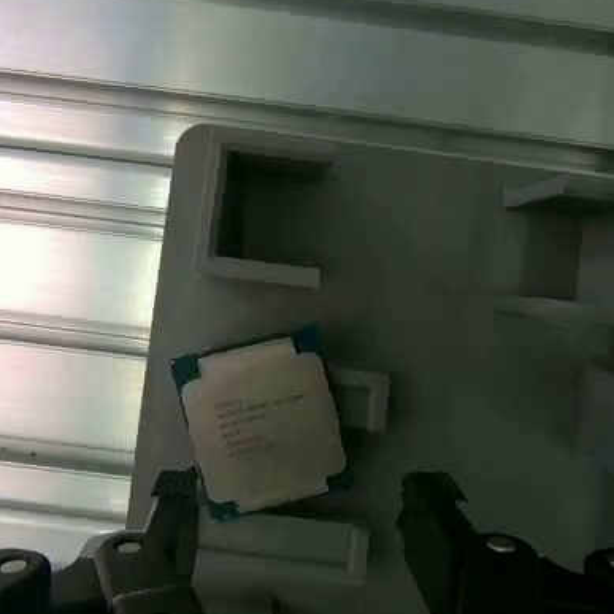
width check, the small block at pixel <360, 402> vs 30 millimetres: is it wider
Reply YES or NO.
NO
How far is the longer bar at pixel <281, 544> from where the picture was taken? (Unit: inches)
It's about 7.5 inches away.
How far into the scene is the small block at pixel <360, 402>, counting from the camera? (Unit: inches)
Approximately 7.4 inches.
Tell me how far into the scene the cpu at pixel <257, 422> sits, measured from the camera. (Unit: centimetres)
Roughly 18.5 centimetres.
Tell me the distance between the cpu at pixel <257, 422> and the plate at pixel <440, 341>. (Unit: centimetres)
It's about 6.4 centimetres.
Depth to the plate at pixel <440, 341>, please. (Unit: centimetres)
Depth: 20.1 centimetres.
